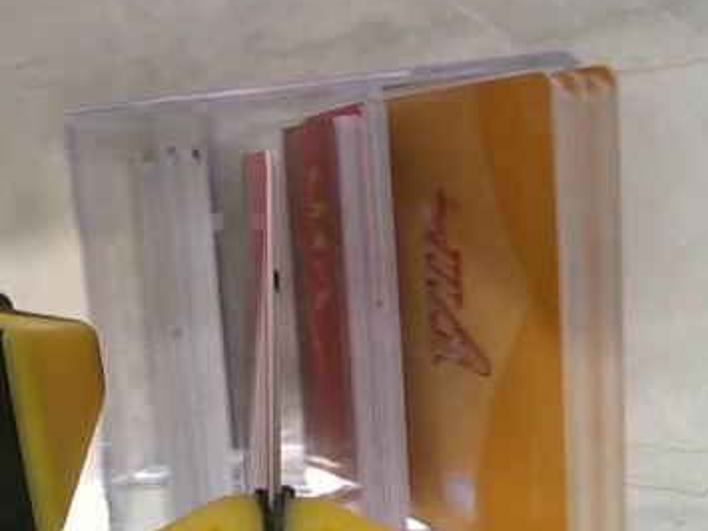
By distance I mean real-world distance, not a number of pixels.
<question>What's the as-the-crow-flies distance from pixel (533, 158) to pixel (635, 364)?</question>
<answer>approximately 93 millimeters</answer>
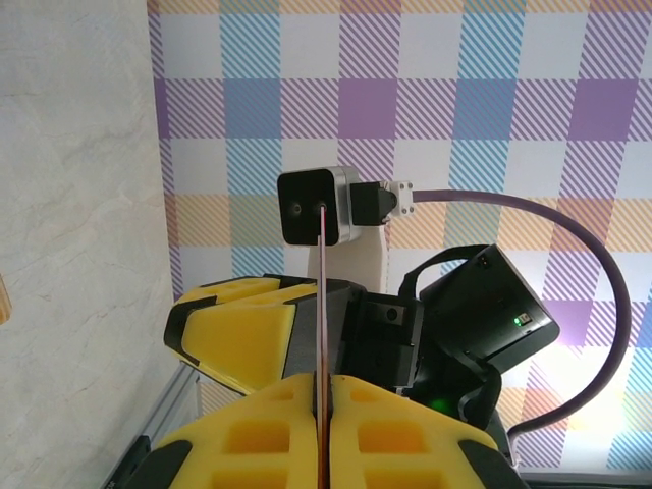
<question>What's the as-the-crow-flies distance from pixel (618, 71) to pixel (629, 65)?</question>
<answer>approximately 16 millimeters</answer>
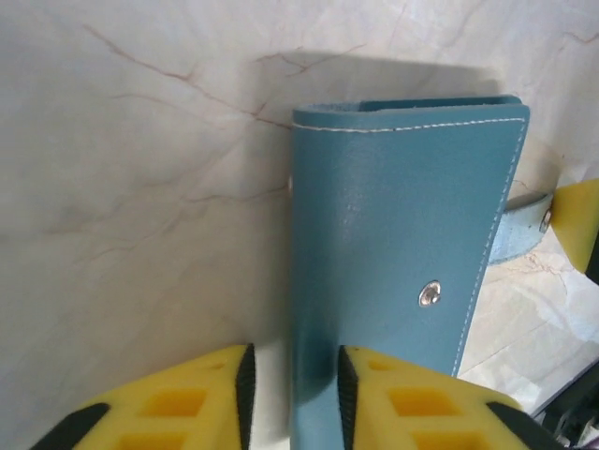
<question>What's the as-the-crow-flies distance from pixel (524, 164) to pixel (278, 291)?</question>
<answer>approximately 107 millimeters</answer>
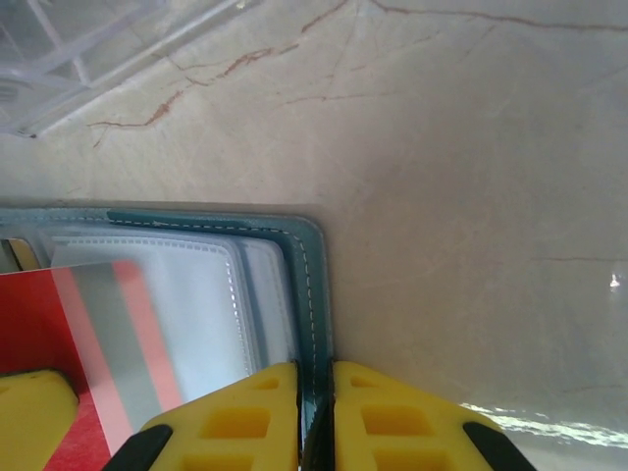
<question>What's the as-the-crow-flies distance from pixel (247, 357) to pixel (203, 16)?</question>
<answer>approximately 75 millimeters</answer>
